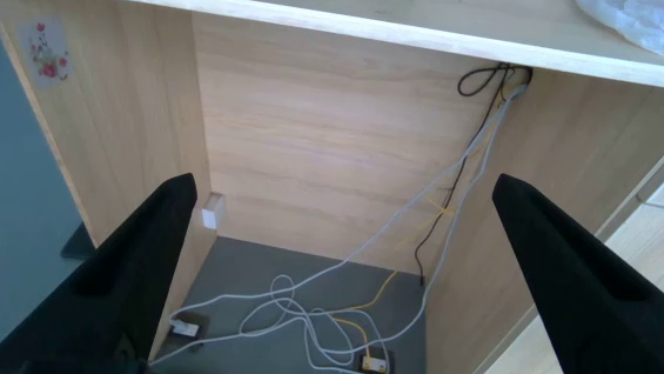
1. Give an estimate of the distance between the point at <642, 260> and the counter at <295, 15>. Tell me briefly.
The straight-line distance between the point at <642, 260> and the counter at <295, 15> is 0.540 metres.
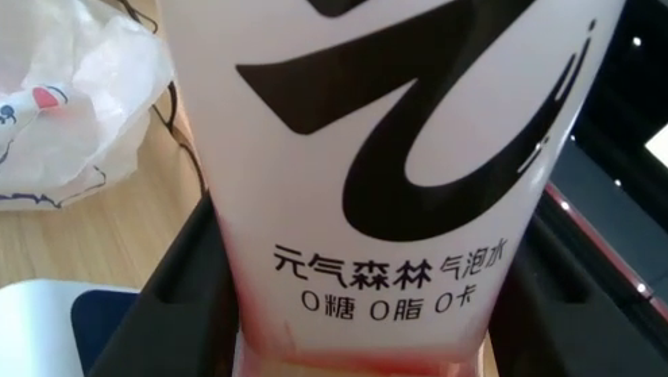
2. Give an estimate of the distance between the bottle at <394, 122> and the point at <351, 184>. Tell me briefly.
The straight-line distance between the bottle at <394, 122> and the point at <351, 184> is 0.011 metres.
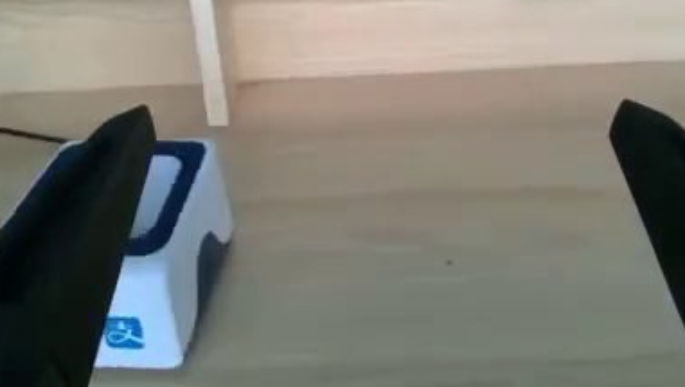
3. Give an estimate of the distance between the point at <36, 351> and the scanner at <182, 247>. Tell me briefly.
The straight-line distance between the point at <36, 351> and the scanner at <182, 247> is 0.215 metres.
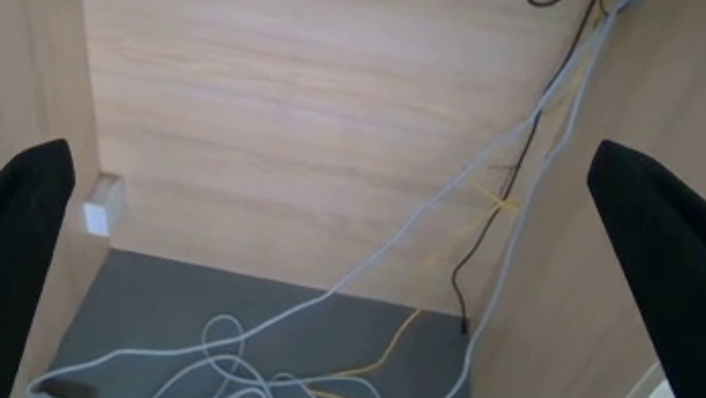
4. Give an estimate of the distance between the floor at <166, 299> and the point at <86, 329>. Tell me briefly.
The straight-line distance between the floor at <166, 299> and the point at <86, 329> is 0.152 metres.
